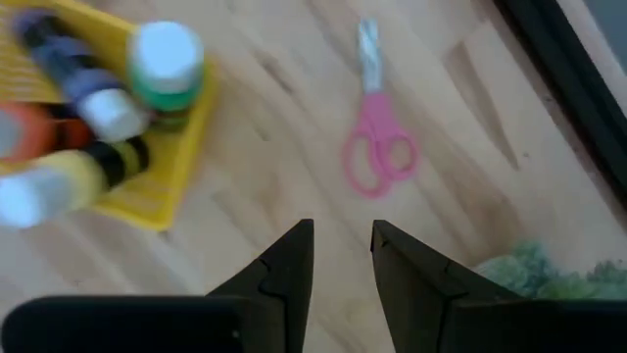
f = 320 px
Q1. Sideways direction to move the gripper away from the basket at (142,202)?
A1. Right.

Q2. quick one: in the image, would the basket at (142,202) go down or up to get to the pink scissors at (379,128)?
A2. Up.

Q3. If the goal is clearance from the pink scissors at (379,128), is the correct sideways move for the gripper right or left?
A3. Left.

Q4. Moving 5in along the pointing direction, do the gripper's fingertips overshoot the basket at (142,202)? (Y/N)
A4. Y.

